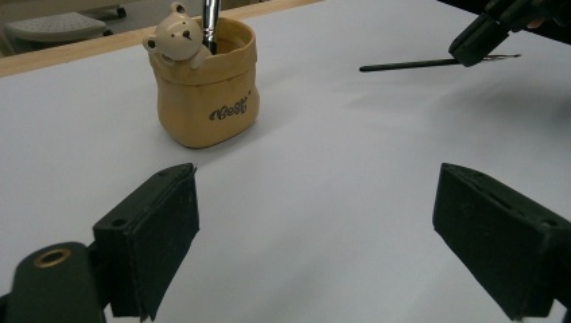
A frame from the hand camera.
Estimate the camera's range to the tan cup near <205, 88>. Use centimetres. 20.4
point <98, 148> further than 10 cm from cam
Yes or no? yes
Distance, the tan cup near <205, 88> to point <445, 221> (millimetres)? 170
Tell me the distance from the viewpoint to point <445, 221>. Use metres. 0.091
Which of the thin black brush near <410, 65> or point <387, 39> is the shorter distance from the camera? thin black brush near <410, 65>
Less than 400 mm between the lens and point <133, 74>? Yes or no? yes
